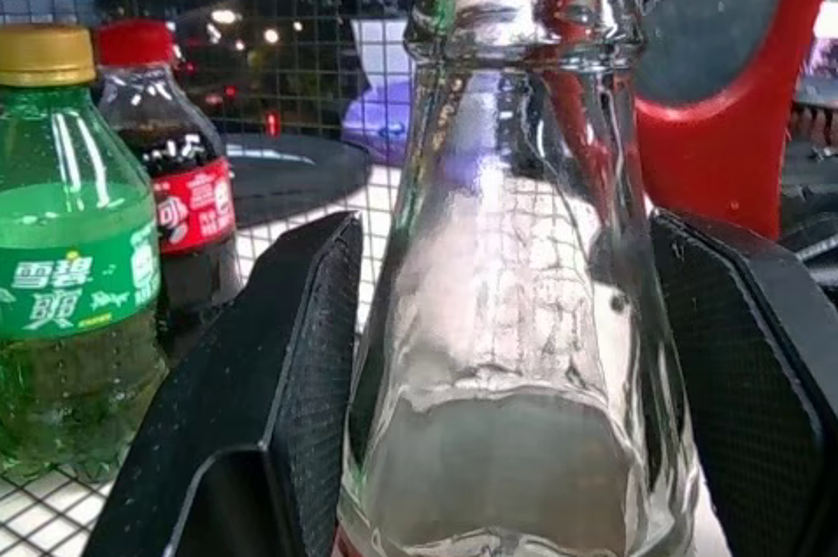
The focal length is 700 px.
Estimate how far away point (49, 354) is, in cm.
22.7
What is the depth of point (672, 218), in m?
0.096
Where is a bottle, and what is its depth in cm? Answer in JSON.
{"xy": [53, 200], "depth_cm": 21.9}
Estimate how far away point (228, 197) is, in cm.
30.9
